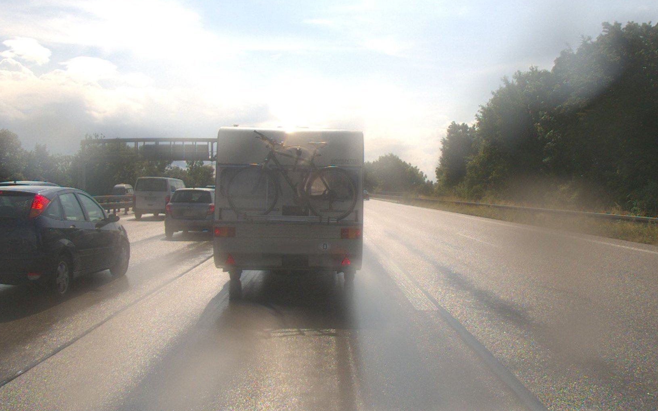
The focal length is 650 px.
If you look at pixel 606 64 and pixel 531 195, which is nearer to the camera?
pixel 606 64

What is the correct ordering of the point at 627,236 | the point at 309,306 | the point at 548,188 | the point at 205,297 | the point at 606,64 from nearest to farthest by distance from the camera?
the point at 309,306
the point at 205,297
the point at 627,236
the point at 606,64
the point at 548,188

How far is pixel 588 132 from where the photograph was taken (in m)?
32.9

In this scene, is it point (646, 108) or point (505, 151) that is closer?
point (646, 108)

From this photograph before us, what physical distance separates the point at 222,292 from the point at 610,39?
25.6m

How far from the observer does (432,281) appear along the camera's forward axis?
10903 millimetres

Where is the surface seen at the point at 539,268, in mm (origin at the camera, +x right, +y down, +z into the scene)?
(4243, 1214, 13059)

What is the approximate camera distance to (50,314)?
26.6 ft

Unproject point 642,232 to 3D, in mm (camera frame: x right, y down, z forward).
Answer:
(10262, 844, 21092)

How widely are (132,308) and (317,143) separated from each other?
3.19 m

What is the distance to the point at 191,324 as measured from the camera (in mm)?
7393

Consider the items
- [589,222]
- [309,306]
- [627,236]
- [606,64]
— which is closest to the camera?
[309,306]

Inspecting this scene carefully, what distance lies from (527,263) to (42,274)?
9974mm

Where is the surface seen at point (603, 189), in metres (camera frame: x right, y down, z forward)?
(13.20, -0.73, 30.99)

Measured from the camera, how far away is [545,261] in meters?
14.3

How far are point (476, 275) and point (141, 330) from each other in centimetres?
652

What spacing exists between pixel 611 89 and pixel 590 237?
882cm

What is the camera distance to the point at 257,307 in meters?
8.89

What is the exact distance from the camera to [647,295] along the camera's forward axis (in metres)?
9.67

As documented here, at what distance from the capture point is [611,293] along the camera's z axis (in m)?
9.80

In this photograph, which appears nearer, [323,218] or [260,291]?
[323,218]

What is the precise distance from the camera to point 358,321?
9.08m

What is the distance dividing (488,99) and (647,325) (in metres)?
45.3
